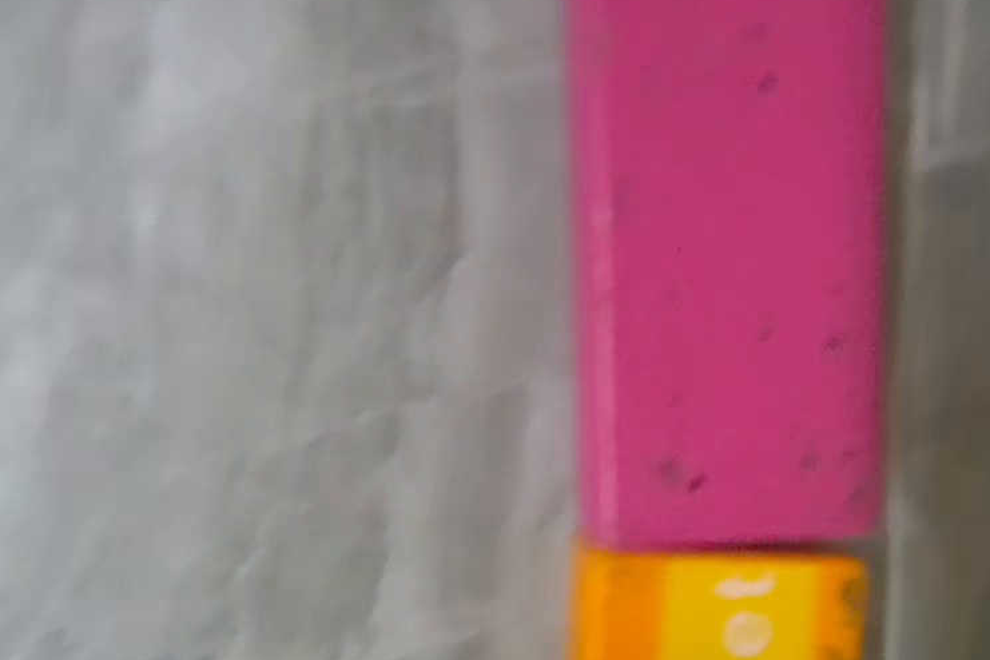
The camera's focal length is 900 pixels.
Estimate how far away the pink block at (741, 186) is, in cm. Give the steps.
Physical span ~ 2.9 cm
Edges: (575, 186), (882, 186)
Span in the image = 882 - 575 = 307 px
Distance from the camera = focal length * physical span / span in the image = 900 * 2.9 / 307 = 8.5 cm
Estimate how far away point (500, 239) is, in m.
0.10
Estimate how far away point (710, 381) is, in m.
0.09
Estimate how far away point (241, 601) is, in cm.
9.4
